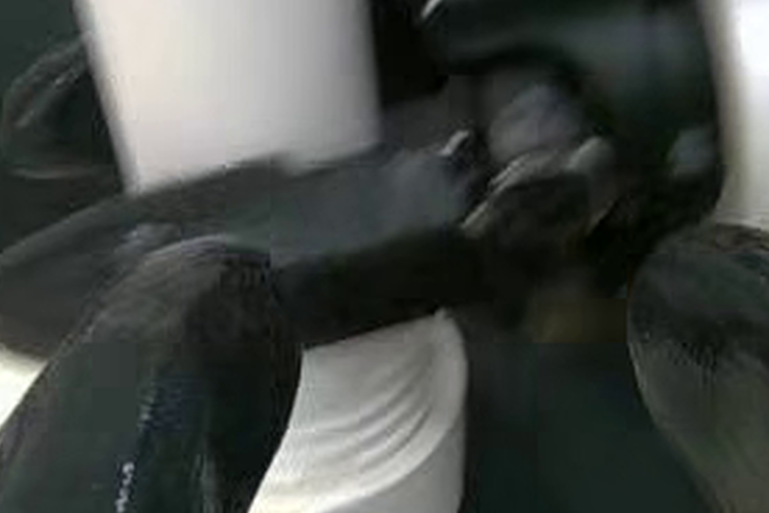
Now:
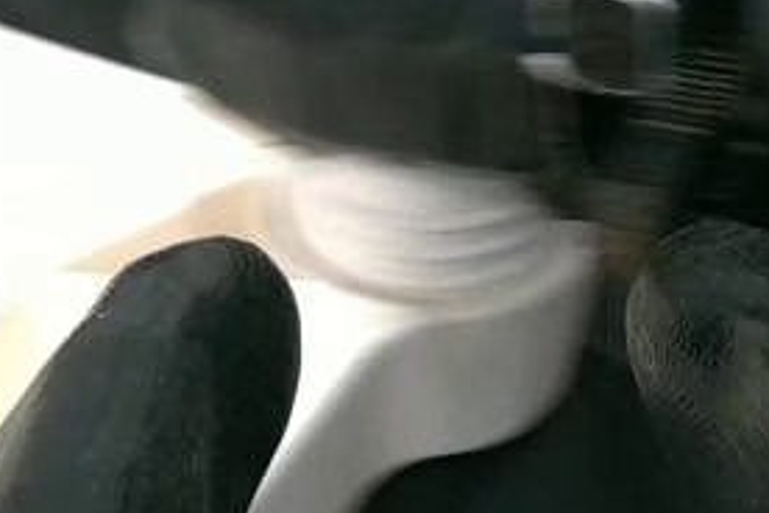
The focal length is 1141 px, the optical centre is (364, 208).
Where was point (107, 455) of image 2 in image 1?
on the gripper
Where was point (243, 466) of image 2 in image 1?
on the gripper
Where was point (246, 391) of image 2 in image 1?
on the gripper
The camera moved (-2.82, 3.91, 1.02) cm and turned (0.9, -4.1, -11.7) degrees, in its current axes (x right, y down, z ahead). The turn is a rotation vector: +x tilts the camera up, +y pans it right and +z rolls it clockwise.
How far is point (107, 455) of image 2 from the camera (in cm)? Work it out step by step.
Same point in image 1: it moves with the camera, so can't triangulate
Depth: about 6.5 cm
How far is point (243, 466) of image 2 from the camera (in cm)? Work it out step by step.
Same point in image 1: it moves with the camera, so can't triangulate
Depth: about 8.2 cm
